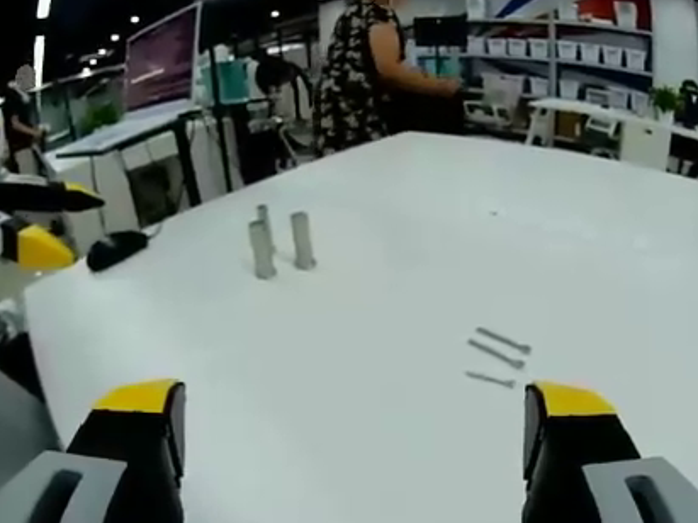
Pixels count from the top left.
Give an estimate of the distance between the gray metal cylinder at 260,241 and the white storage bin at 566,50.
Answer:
5.400m
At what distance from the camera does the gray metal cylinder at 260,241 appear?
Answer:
0.387m
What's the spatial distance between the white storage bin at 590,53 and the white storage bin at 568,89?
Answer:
0.659m
